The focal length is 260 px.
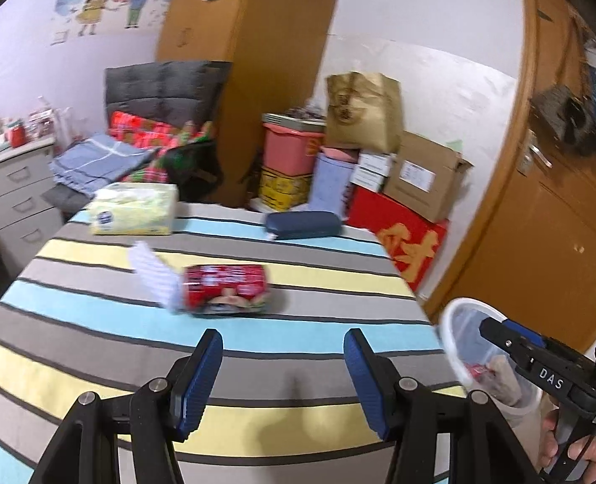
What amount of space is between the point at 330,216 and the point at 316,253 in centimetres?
10.1

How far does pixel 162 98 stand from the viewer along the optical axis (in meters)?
0.647

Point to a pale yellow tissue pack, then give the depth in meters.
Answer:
(133, 215), 0.311 meters

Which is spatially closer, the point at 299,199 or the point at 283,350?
the point at 283,350

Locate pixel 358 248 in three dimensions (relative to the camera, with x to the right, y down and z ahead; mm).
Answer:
(107, 10, 447)

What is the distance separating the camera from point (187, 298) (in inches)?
8.52

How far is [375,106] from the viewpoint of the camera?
78.9 cm

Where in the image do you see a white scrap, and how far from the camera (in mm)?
(151,274), 240 mm

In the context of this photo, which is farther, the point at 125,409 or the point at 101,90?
the point at 101,90

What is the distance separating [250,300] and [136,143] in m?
0.761

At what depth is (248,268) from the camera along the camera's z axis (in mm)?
250

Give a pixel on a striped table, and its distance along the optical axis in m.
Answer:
(128, 352), 0.180 m

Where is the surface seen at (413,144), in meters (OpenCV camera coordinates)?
(0.412, -0.354, 0.809)

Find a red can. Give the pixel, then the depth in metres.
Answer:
(225, 288), 0.230 metres

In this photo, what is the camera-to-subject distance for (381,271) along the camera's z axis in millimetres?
401

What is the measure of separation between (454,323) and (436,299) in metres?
0.743

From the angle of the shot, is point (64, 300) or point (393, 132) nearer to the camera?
point (64, 300)

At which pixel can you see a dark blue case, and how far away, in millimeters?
[303,224], 426 millimeters

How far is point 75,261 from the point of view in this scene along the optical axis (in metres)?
0.248

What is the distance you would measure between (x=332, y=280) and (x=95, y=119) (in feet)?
4.561

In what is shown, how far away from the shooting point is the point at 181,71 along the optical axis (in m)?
0.607

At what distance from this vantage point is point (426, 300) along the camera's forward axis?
107.4 centimetres
